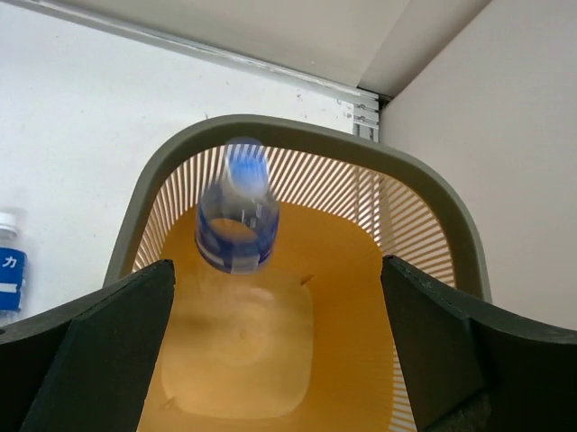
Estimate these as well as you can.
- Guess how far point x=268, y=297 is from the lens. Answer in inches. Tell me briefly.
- 19.7 in, roughly.
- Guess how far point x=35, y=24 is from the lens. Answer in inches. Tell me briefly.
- 22.0 in, roughly.
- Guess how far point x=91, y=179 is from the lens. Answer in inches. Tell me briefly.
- 19.5 in, roughly.
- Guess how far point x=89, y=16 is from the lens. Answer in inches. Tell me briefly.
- 23.5 in, roughly.
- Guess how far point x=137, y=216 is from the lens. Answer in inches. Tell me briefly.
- 7.8 in, roughly.
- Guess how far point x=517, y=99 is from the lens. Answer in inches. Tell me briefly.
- 17.8 in, roughly.
